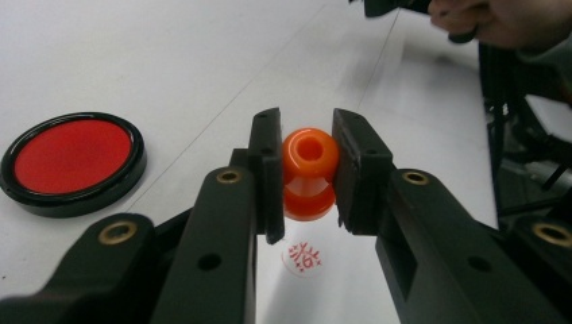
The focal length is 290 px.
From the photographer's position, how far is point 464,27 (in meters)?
0.271

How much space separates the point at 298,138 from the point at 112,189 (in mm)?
113

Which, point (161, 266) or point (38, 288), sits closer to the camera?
point (161, 266)

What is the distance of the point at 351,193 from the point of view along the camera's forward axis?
3.29 inches

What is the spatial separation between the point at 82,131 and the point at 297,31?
23.8 cm

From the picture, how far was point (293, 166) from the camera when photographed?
0.093 m

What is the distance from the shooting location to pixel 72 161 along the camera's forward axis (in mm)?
157

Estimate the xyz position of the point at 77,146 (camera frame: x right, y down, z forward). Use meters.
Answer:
(-0.118, -0.009, 0.164)

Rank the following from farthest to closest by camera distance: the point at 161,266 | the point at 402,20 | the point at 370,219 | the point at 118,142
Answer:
the point at 402,20, the point at 118,142, the point at 370,219, the point at 161,266

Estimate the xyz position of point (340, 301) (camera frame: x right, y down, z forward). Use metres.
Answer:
(0.026, 0.067, 0.140)

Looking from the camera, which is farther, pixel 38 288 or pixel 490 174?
pixel 490 174

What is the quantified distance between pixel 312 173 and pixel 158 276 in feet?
0.171

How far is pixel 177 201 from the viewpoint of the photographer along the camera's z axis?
0.535ft

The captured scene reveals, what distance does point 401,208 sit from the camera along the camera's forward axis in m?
0.068

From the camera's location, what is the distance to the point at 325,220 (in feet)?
0.554

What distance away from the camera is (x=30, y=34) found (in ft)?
0.817

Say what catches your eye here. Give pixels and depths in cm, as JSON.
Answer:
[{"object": "orange stamp", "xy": [308, 170], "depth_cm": 9.4}]

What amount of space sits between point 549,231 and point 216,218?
0.226ft
